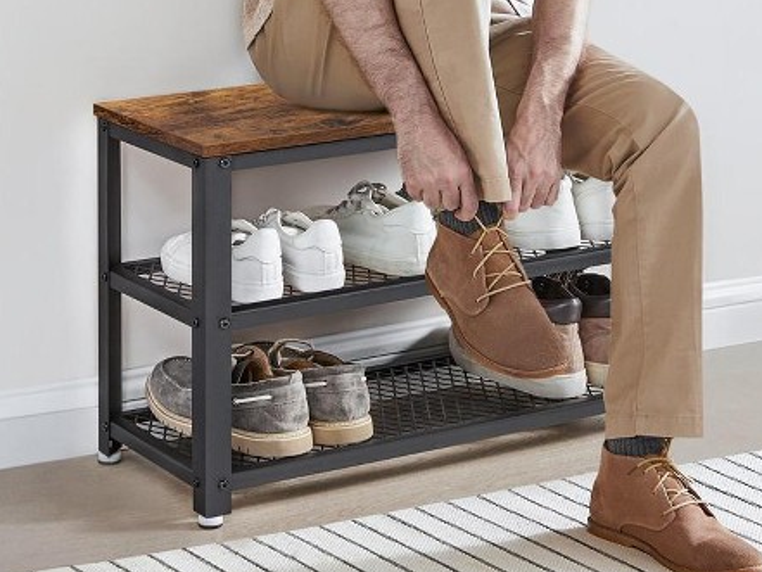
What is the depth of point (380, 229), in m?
2.217
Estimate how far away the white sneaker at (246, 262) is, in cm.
207.6
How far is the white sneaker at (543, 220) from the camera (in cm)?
234.4
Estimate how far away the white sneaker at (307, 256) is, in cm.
214.3
